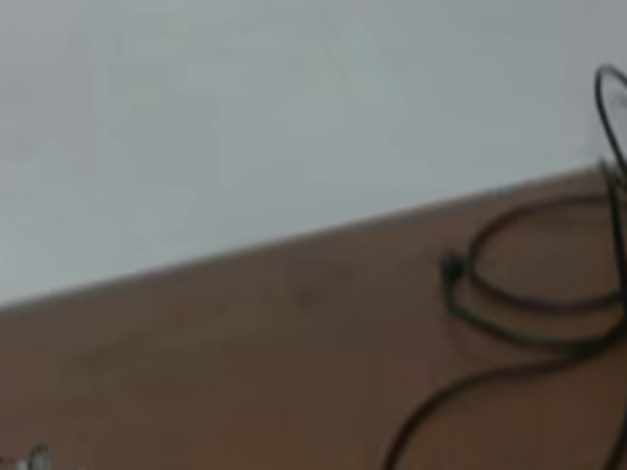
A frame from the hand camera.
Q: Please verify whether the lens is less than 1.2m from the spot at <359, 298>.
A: yes
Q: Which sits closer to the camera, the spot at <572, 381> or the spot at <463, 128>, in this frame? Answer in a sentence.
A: The closer one is the spot at <572, 381>.
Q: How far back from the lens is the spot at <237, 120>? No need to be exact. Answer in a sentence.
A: The camera is 0.60m from the spot at <237, 120>.
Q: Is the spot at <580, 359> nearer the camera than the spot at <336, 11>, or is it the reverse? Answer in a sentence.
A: The spot at <580, 359> is closer to the camera.
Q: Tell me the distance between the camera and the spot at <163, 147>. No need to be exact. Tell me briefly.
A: Looks like 0.61m.
